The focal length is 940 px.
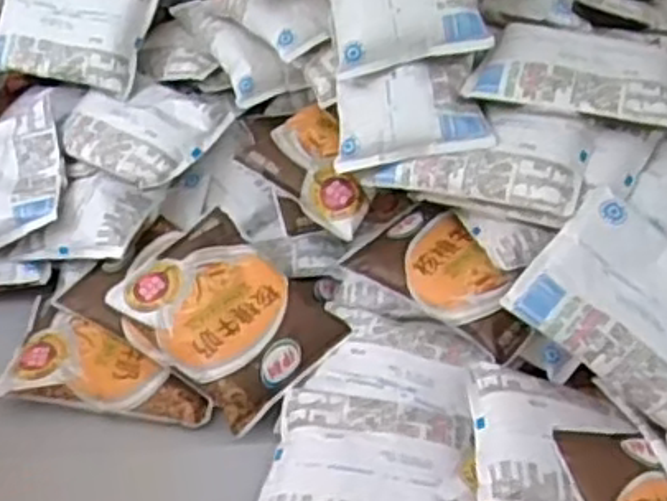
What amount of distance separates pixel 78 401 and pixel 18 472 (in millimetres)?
59

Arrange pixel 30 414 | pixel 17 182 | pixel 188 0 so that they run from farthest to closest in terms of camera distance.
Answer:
pixel 188 0 → pixel 17 182 → pixel 30 414

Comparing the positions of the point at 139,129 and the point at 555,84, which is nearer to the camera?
the point at 555,84

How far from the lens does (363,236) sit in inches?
24.73

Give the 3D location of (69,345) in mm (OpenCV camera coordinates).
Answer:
(-163, 58, 576)

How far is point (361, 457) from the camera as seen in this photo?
51.5 centimetres

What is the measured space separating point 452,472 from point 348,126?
218 millimetres

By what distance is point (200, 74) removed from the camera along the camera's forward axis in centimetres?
69.0

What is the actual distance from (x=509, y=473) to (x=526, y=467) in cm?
1.0

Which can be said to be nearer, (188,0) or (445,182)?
(445,182)

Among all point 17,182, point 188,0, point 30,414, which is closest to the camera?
point 30,414

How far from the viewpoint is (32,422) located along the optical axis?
54.1cm

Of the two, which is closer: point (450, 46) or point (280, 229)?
point (450, 46)

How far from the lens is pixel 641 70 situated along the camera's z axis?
58.0cm

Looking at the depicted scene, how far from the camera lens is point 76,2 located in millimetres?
686

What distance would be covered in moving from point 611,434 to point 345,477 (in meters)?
0.14

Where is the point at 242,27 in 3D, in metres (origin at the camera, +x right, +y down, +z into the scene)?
(-0.066, -0.163, 0.679)

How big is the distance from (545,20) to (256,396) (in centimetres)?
32.0

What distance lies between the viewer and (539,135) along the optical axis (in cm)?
56.4

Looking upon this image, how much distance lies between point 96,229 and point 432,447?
0.26 meters

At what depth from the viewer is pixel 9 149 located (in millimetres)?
661

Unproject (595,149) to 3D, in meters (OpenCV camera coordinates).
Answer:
(0.155, -0.060, 0.564)

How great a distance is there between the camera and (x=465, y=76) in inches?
23.26
